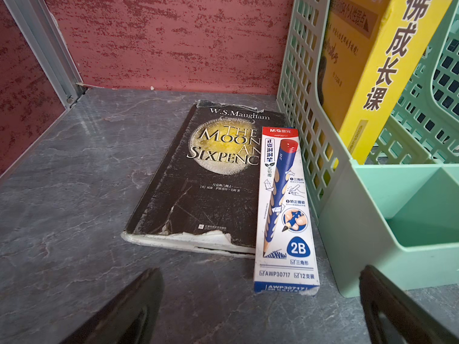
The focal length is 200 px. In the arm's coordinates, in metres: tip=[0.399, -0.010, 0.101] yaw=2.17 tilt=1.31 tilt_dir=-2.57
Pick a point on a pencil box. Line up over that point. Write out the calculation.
Pencil box: at (285, 213)
Where the gripper would land: (246, 326)
Error right in the image ≈ 0.029 m
Error up in the image ≈ 0.071 m
Image right, in the arm's axes = (cos(yaw), sin(yaw)) = (cos(2.17), sin(2.17)) = (-0.564, 0.826)
Image up, in the arm's axes = (-sin(yaw), cos(yaw)) = (-0.826, -0.564)
Move = error right × image right + error up × image up = 0.029 × (-0.564, 0.826) + 0.071 × (-0.826, -0.564) = (-0.075, -0.016) m
Goal = tip + move = (0.399, -0.010) + (-0.075, -0.016) = (0.324, -0.026) m
Length of the move = √((-0.075)² + (-0.016)²) = 0.077 m
Lined up before the move (within 0.02 m)? 0.077 ≥ 0.02, so no
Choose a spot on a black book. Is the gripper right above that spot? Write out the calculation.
Black book: at (190, 182)
Where the gripper would land: (246, 326)
Error right in the image ≈ -0.068 m
Error up in the image ≈ 0.114 m
Image right, in the arm's axes = (cos(yaw), sin(yaw)) = (cos(2.17), sin(2.17)) = (-0.564, 0.826)
Image up, in the arm's axes = (-sin(yaw), cos(yaw)) = (-0.826, -0.564)
Move = error right × image right + error up × image up = -0.068 × (-0.564, 0.826) + 0.114 × (-0.826, -0.564) = (-0.056, -0.120) m
Goal = tip + move = (0.399, -0.010) + (-0.056, -0.120) = (0.343, -0.130) m
Length of the move = √((-0.056)² + (-0.120)²) = 0.132 m
Lined up (within 0.02 m)? 0.132 ≥ 0.02, so no
